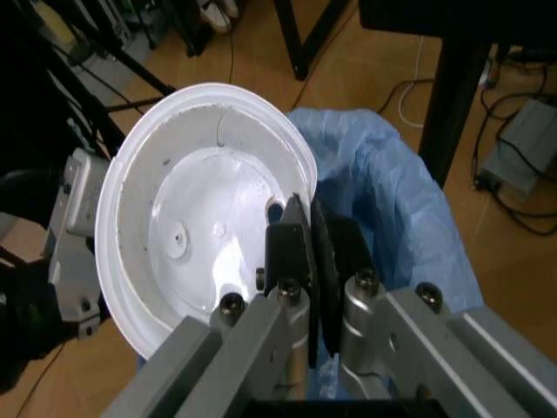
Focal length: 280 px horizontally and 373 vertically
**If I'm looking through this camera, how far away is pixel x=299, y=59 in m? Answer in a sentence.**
From the viewpoint of this photo, pixel x=299, y=59 is 1.34 m away.

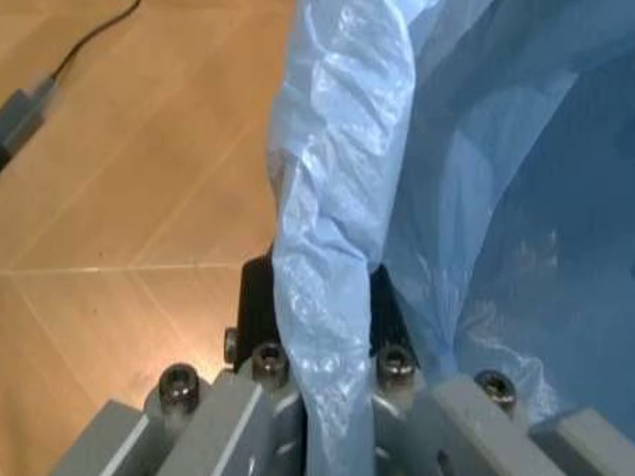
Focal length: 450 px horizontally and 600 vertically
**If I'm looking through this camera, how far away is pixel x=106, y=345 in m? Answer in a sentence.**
From the viewpoint of this photo, pixel x=106, y=345 is 0.65 m away.

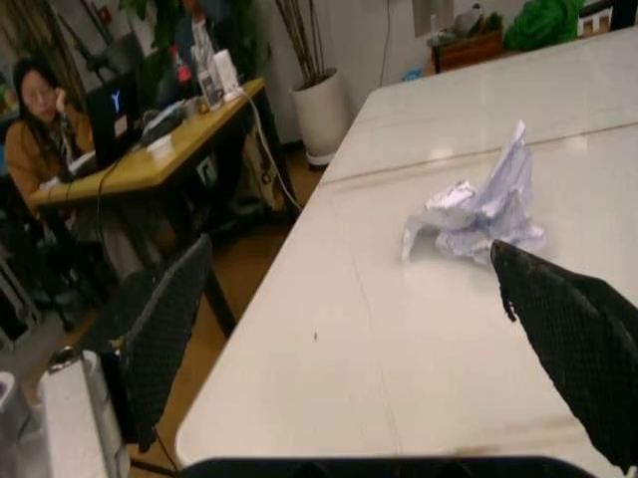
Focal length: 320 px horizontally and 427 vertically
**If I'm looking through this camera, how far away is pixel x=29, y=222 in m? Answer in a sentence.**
From the viewpoint of this photo, pixel x=29, y=222 is 1.62 m away.

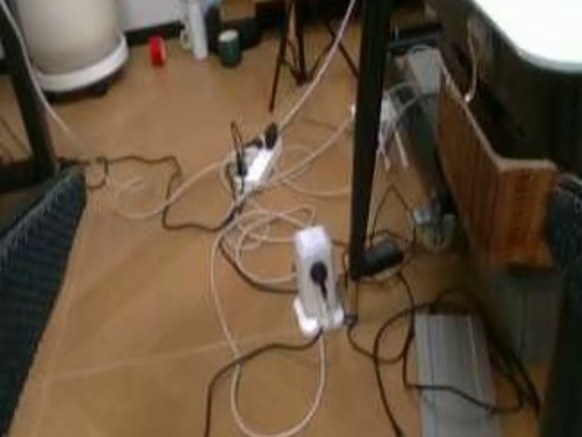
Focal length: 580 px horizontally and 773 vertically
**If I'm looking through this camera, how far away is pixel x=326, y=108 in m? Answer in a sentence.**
From the viewpoint of this photo, pixel x=326, y=108 is 1.96 m away.

